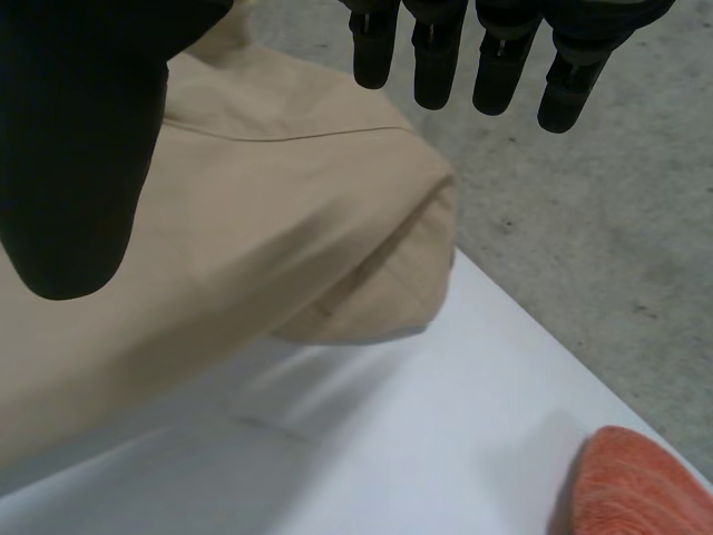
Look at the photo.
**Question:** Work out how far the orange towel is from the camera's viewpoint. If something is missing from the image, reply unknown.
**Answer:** Roughly 29.8 centimetres.

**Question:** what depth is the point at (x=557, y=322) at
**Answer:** Roughly 62.7 centimetres.

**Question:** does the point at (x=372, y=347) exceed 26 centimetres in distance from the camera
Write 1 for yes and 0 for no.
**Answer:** 1

